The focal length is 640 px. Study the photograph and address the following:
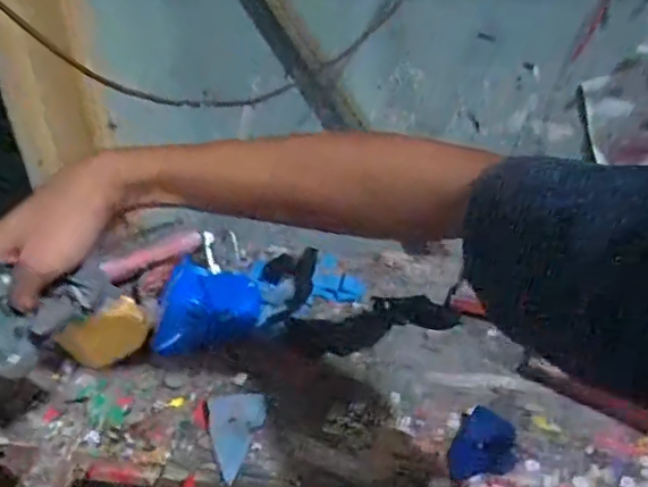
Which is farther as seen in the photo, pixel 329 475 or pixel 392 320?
pixel 392 320

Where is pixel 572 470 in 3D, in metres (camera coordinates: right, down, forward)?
(0.228, 0.208, 0.578)

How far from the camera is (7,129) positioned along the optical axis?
868 mm

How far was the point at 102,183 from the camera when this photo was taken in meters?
0.420

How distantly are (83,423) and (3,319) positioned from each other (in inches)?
11.76

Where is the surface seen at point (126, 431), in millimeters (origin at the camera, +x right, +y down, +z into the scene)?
(-201, 192, 650)

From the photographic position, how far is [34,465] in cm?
62.8

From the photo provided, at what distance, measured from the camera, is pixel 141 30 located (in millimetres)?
1008

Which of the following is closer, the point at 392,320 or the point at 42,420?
the point at 42,420

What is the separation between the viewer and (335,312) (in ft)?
2.627

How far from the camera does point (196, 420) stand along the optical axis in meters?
0.663

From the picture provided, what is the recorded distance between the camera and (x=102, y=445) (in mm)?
643

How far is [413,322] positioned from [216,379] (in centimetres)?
24.4

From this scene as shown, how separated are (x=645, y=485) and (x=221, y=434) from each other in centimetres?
40.1

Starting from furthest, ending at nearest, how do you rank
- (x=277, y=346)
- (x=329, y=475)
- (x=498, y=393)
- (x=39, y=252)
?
1. (x=277, y=346)
2. (x=498, y=393)
3. (x=329, y=475)
4. (x=39, y=252)

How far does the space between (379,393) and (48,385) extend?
1.195 feet

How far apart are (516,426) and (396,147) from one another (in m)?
0.343

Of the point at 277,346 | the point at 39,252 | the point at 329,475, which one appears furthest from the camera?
the point at 277,346

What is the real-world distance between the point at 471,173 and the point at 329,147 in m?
0.100

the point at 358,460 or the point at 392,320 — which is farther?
the point at 392,320

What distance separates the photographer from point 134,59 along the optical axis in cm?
104.0

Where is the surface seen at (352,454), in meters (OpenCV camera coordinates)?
(0.028, 0.205, 0.616)

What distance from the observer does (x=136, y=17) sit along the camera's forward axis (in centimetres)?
95.4
